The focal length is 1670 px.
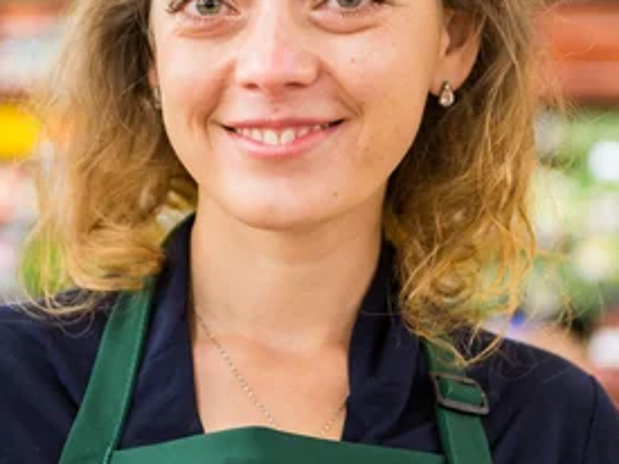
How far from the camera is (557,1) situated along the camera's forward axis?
1866mm

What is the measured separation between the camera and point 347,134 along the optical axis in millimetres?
1433

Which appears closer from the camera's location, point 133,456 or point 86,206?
point 133,456

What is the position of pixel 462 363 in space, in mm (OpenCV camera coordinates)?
(142, 122, 1549)

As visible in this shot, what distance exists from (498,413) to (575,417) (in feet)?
0.24

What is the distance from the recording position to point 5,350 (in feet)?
4.79

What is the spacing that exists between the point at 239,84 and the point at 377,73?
0.39 ft

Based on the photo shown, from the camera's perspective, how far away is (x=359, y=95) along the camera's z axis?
4.69 ft

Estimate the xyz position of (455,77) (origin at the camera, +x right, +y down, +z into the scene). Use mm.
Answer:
(142, -150, 1622)

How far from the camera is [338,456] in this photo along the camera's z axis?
1.43 m

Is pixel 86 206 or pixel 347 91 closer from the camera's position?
pixel 347 91

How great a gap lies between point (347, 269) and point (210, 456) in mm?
258

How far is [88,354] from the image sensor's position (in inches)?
59.0

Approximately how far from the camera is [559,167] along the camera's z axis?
2.39 metres

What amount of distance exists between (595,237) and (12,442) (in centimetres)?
558

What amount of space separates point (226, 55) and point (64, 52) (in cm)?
36

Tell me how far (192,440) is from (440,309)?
32cm

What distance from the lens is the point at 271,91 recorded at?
1.40 meters

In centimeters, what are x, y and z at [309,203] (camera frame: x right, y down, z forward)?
(0, -2, 144)

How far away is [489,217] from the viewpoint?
1.70 m
